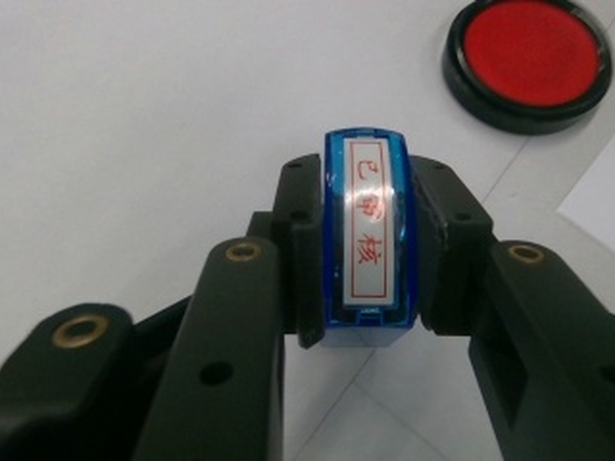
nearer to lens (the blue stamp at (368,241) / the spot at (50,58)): The blue stamp at (368,241).
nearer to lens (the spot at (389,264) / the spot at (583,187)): The spot at (389,264).
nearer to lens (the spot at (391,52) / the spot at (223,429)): The spot at (223,429).
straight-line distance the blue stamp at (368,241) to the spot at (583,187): 12 cm.
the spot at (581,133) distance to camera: 17 cm.
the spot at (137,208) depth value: 17 cm.
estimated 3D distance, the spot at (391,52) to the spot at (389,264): 13 cm.
